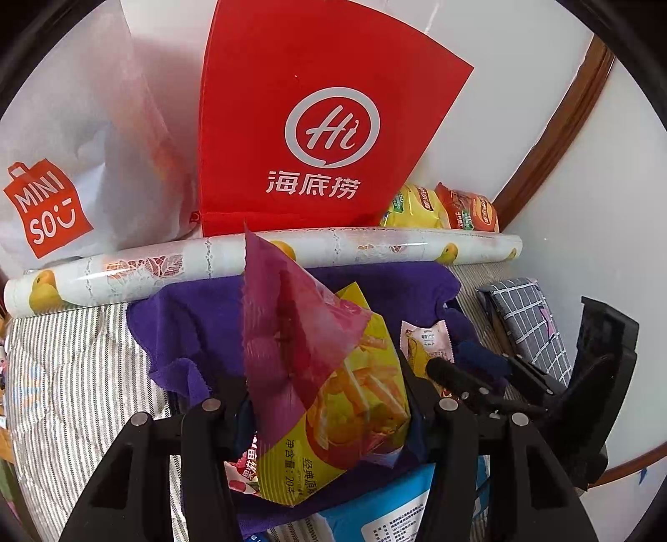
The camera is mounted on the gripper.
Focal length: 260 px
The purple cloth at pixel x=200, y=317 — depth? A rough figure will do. Estimated at 21 centimetres.
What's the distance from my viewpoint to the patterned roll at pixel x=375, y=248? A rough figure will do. 27 centimetres.
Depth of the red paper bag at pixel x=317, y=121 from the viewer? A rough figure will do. Its depth is about 18 centimetres.
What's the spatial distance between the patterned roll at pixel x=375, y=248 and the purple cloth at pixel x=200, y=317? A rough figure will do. Straight line: 19 centimetres.
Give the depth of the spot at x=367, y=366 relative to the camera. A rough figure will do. Close to 8 centimetres.
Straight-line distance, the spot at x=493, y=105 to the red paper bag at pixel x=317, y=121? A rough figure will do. Looks like 40 centimetres.
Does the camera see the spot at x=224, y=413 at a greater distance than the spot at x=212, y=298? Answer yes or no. No.
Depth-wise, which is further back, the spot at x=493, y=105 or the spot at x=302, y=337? My answer is the spot at x=493, y=105.
